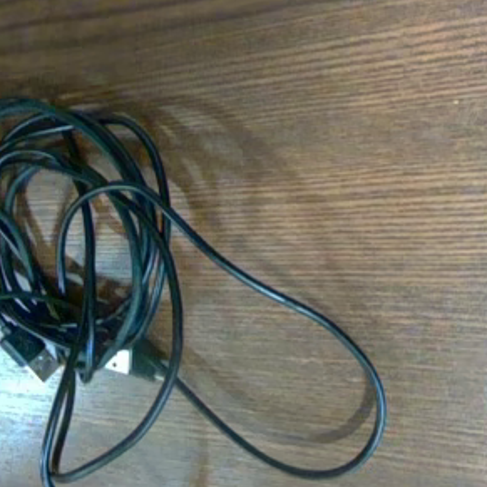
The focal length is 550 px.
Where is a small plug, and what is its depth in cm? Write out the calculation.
Position in the image: (25, 347)
Opposite edges: (9, 331), (52, 374)
Span in pixels = √((52 - 9)² + (374 - 331)²) = 61 px
Physical span ≈ 2.9 cm
Distance from the camera = focal length × physical span / span in pixels = 550 × 2.9 / 61 = 26.1 cm
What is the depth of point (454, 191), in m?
0.182
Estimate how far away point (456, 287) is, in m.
0.188
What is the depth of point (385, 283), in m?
0.196
